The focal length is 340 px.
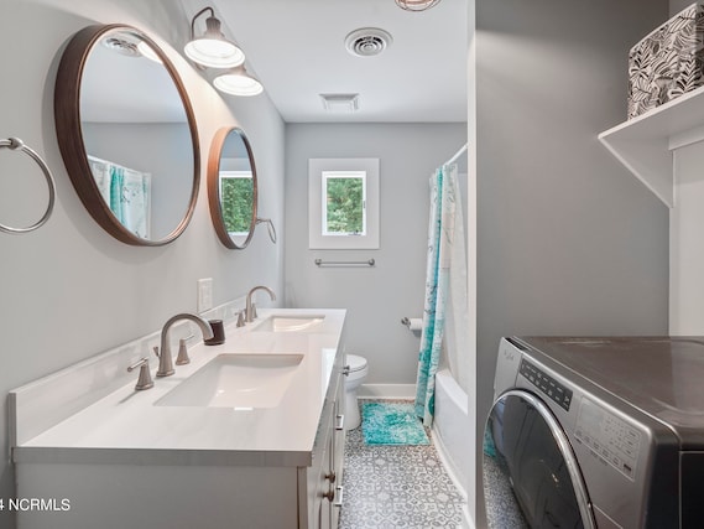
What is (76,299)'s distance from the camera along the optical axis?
2.64 ft

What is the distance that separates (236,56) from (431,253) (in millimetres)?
1670

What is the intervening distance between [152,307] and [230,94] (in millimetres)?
1080

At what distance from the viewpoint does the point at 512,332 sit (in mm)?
1382

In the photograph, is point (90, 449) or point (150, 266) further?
point (150, 266)

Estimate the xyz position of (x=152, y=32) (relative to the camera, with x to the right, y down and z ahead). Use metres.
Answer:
(-0.63, -0.73, 1.10)

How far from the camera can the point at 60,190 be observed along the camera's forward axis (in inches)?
30.4

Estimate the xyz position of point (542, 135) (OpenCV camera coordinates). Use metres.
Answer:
(0.76, -0.51, 1.37)

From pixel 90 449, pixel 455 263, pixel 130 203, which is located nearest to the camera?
pixel 90 449

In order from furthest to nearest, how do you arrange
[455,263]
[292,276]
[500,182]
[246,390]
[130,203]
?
[292,276]
[455,263]
[500,182]
[246,390]
[130,203]

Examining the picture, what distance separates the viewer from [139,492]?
0.64 m

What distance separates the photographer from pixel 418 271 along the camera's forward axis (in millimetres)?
2907

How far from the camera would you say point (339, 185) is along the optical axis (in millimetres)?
2950

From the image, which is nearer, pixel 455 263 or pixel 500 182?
pixel 500 182

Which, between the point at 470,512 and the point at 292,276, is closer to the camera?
the point at 470,512

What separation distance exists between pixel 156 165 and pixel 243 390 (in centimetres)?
77

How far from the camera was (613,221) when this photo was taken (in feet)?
4.50

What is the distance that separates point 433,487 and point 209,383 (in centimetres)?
141

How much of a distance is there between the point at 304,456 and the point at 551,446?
498 millimetres

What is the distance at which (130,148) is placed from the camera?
38.2 inches

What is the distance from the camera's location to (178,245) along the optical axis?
1245 mm

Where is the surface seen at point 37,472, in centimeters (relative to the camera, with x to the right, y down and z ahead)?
(-59, 39, 65)

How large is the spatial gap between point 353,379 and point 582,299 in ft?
4.81
